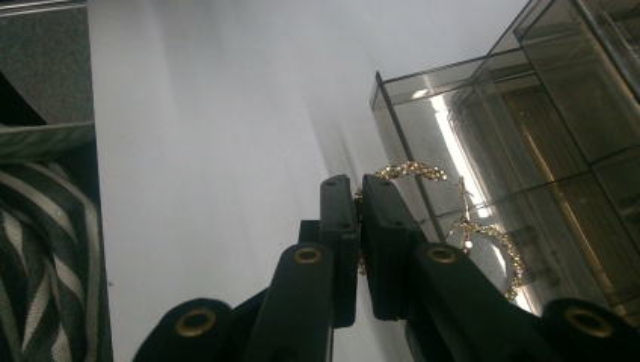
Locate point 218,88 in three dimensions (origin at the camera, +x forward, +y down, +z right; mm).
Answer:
(228, -65, -71)

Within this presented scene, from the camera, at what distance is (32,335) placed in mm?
190

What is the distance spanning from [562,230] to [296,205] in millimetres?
146

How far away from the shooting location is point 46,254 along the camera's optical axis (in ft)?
0.72

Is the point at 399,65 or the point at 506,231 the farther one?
the point at 399,65

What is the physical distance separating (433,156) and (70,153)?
0.30 m

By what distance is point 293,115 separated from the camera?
0.23 m

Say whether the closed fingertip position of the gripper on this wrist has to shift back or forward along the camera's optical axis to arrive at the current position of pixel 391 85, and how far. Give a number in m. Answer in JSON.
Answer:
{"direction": "forward", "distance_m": 0.059}

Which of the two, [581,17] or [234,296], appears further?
[234,296]

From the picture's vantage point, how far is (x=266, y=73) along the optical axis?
0.24 metres

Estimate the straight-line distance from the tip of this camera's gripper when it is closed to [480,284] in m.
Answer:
0.06

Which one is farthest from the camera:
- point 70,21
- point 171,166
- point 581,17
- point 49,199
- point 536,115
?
point 70,21

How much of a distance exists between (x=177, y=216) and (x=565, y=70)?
8.57 inches

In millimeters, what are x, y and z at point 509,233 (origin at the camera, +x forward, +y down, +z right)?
(209, 33, 121)

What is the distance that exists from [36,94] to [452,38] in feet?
3.69

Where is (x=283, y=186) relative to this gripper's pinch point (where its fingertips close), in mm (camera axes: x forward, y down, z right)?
(97, -3, -32)

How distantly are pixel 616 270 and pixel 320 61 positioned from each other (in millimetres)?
210

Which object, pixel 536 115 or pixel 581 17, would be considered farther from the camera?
pixel 536 115

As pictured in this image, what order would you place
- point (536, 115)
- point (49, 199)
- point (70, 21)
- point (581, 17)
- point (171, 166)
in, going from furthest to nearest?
point (70, 21)
point (49, 199)
point (171, 166)
point (536, 115)
point (581, 17)

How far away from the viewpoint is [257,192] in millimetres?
206

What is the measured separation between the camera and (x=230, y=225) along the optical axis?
0.20 meters

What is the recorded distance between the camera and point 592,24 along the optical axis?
13.6cm

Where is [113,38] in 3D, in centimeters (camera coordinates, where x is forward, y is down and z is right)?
(23.4, -10.2, -14.8)

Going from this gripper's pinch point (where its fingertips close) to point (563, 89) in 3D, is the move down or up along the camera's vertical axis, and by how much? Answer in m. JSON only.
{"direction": "up", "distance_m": 0.050}

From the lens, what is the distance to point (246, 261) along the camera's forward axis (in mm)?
192

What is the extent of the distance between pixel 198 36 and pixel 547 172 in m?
0.24

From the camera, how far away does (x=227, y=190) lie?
0.673 feet
